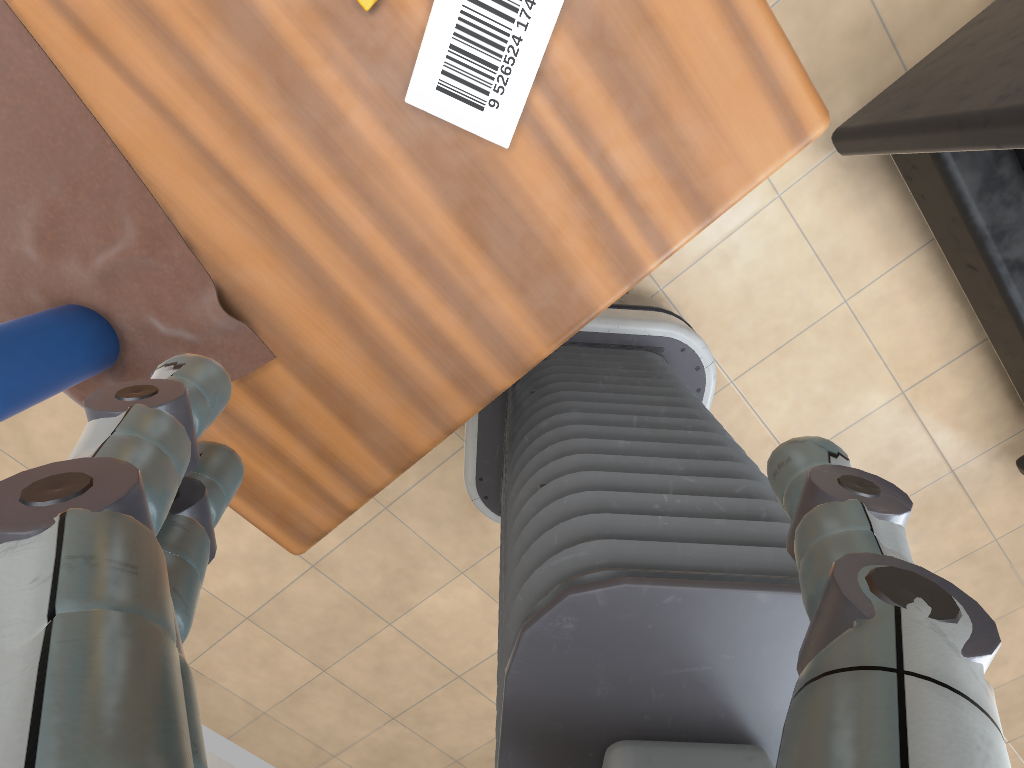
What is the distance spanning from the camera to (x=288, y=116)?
36.7cm

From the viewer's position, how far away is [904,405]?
125.9 centimetres

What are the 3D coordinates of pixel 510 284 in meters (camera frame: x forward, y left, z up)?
(0.415, 0.001, 0.081)

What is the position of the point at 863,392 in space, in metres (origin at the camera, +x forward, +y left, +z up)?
(1.244, -0.860, -0.021)

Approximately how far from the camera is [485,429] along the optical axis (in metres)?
0.990

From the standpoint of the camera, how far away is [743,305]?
1.159 meters

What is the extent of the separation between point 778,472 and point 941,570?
185.5cm

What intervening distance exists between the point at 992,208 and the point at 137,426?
1277mm

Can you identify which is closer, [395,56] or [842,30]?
[395,56]

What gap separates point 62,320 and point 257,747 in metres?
1.959

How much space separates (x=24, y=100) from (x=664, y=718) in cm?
67.3

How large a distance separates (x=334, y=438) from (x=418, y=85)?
30.0 cm

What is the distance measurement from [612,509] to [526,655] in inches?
5.82

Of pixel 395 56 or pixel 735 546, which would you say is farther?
pixel 735 546

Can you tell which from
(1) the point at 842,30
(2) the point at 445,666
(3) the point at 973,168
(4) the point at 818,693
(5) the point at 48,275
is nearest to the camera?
(4) the point at 818,693

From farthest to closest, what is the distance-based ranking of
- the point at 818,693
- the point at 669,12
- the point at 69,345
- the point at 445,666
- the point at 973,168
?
1. the point at 445,666
2. the point at 973,168
3. the point at 69,345
4. the point at 669,12
5. the point at 818,693

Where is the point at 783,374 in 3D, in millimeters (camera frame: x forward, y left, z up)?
(1225, -654, 23)

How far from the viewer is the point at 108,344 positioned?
416 millimetres

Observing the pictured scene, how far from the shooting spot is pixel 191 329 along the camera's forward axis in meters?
0.422

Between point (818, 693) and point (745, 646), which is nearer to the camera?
point (818, 693)

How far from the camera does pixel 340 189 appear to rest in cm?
38.7

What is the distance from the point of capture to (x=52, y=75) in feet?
1.166

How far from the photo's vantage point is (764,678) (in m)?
0.401
